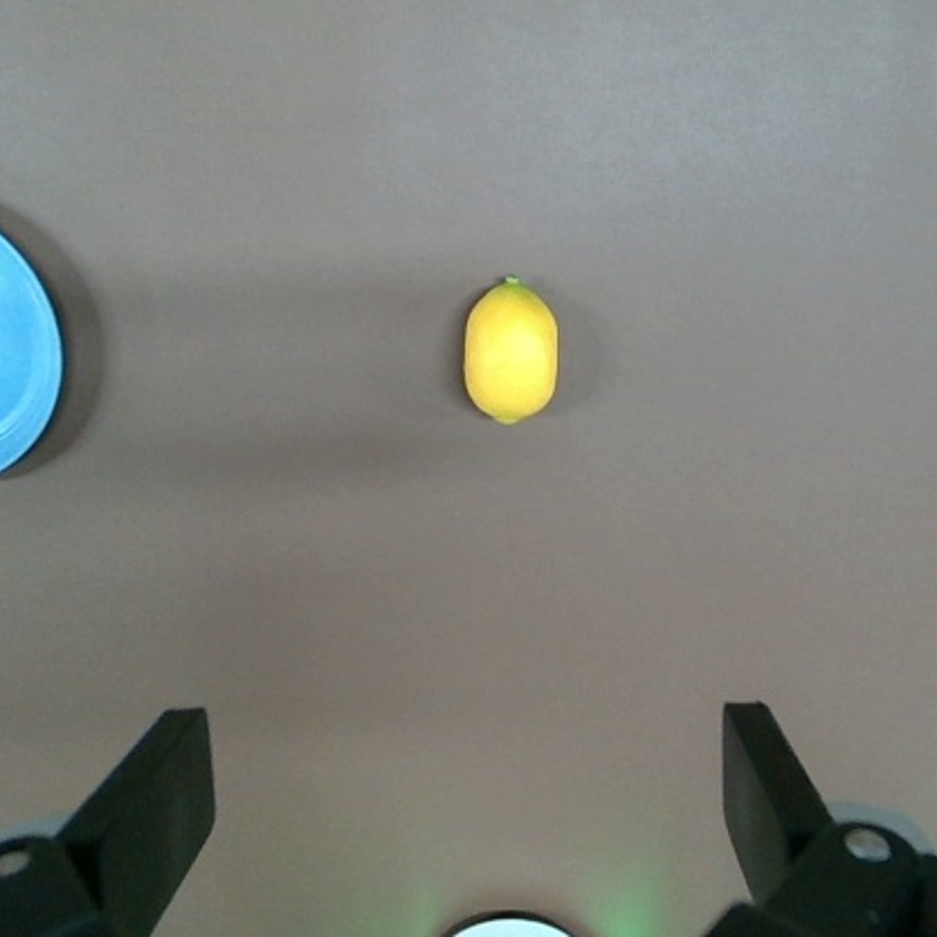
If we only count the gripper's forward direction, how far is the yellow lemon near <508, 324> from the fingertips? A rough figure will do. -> about 15 in
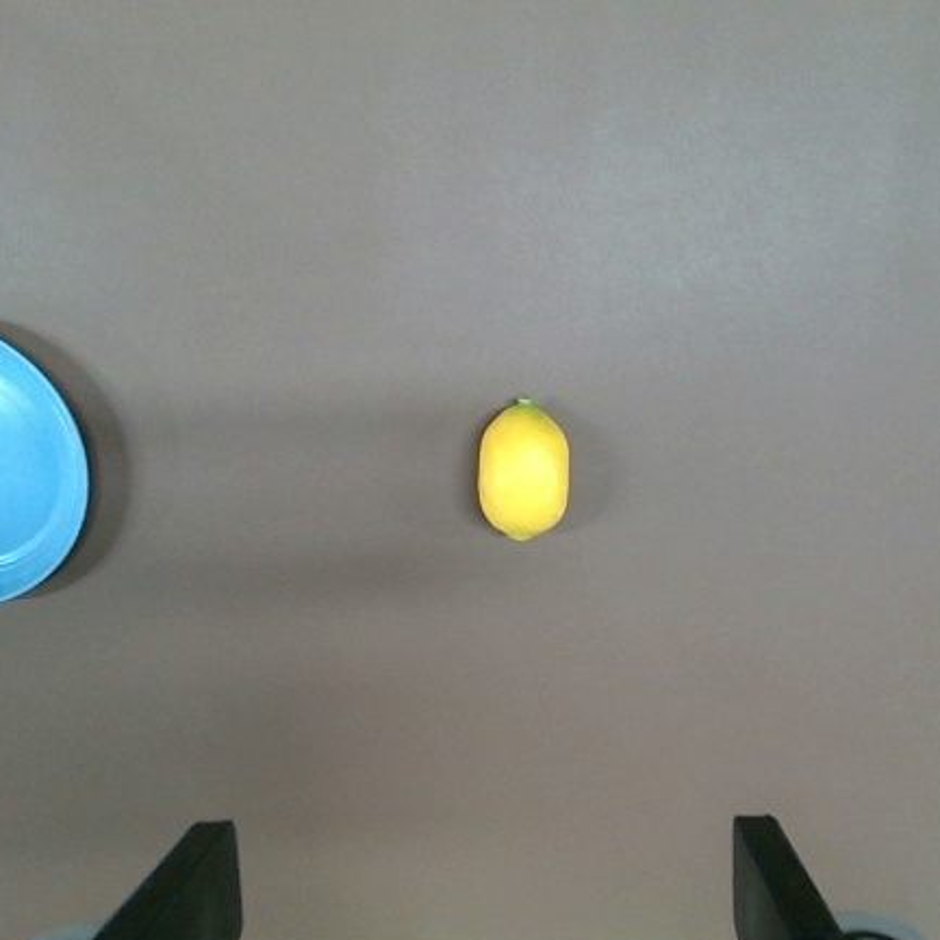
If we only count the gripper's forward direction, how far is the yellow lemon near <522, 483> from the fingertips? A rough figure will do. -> about 15 in
